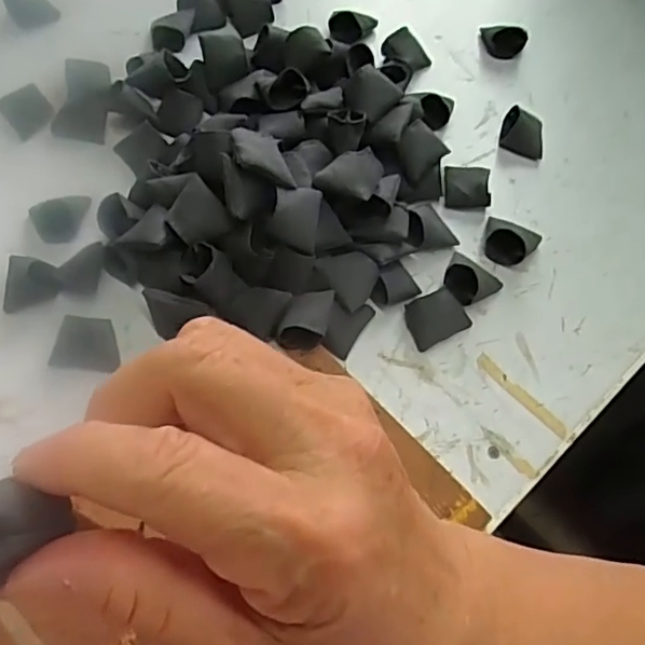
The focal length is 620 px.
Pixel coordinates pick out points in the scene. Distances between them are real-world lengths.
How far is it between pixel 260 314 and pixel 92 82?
10.52 inches

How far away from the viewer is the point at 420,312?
1.416 ft

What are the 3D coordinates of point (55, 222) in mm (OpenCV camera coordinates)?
(-198, -74, 462)

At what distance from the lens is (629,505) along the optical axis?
0.841 metres

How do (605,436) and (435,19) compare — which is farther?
(605,436)

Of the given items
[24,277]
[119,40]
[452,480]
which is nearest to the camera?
[452,480]

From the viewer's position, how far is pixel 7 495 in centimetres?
13.2

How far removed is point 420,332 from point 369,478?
306 millimetres

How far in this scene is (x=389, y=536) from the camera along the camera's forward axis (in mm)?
131

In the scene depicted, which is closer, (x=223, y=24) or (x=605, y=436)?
(x=223, y=24)

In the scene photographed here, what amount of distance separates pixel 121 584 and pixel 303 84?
1.370ft

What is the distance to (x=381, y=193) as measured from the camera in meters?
0.436

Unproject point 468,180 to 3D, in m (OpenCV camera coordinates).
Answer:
(0.114, -0.111, 0.487)

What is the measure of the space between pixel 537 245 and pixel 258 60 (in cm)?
27.8

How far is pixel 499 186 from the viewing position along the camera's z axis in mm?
505

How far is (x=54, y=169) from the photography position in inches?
19.23

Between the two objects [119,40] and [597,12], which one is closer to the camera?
[119,40]

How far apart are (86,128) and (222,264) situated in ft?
0.667

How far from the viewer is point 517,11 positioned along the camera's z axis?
607mm

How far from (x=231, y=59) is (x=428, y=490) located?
0.369 m

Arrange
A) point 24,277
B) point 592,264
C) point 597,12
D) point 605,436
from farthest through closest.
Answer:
point 605,436
point 597,12
point 592,264
point 24,277

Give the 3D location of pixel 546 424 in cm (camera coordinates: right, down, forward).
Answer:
(14.9, 6.8, 41.3)

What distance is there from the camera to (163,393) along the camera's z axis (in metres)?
0.136
